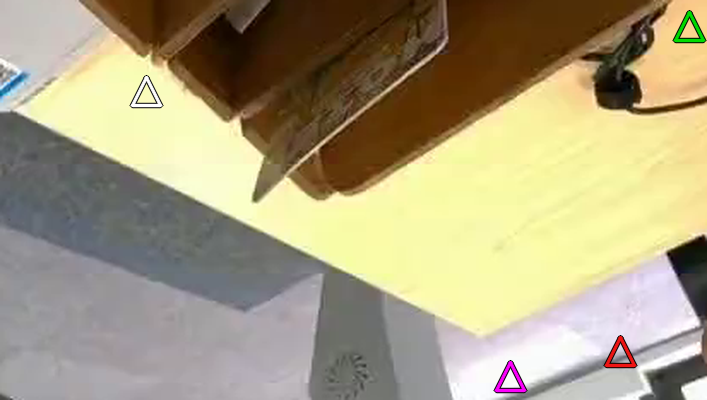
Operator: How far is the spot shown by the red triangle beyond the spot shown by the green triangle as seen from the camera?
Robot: ~2.64 meters.
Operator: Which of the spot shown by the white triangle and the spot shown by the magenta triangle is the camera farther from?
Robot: The spot shown by the magenta triangle.
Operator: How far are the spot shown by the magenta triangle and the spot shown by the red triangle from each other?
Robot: ~0.47 meters.
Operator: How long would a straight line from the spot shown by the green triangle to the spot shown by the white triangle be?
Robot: ~0.27 meters.
